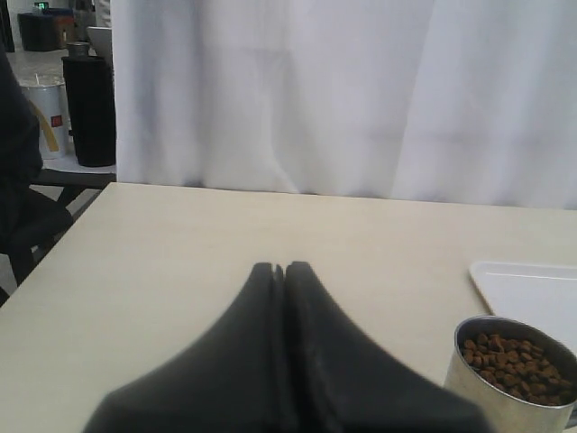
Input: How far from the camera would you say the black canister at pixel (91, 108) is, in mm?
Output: 818mm
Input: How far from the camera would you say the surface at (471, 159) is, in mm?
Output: 669mm
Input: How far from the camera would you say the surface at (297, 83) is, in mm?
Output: 616mm
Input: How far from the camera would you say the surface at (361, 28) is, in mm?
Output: 587mm
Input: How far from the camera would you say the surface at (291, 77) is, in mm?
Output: 612mm
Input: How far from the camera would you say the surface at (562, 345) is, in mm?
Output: 315mm
